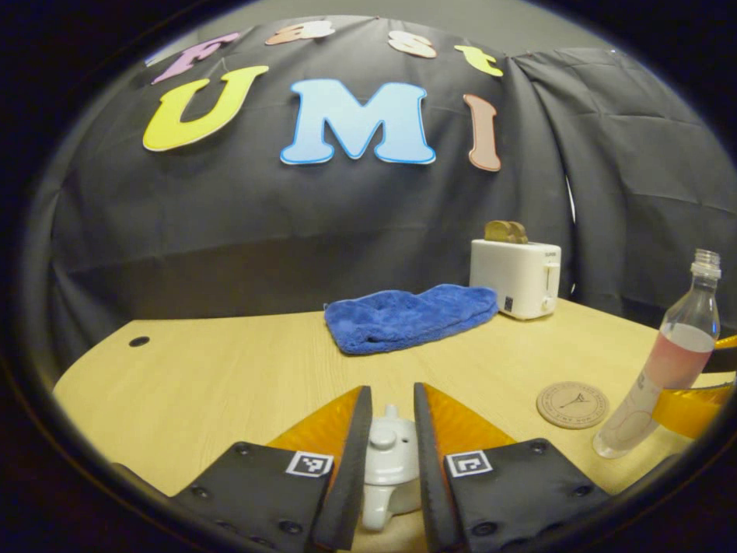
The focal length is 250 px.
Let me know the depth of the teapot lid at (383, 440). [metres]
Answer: Roughly 0.087 m.
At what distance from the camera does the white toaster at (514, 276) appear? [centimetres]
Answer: Looks like 44.9 cm.
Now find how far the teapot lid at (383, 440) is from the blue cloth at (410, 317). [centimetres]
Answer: Best guess: 37.9 cm.
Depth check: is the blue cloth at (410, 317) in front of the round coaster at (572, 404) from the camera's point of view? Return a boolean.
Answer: False
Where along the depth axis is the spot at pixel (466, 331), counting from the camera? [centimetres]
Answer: Maybe 43.3 cm.
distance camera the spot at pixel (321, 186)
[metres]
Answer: 0.528 m or so.
